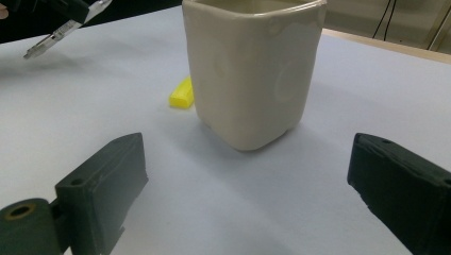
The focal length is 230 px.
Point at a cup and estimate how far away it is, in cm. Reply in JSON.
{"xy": [252, 37], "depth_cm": 12.7}
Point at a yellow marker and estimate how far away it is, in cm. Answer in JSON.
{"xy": [182, 98], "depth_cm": 24.0}
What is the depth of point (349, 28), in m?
1.332
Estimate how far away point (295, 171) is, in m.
0.175
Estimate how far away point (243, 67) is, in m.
0.138
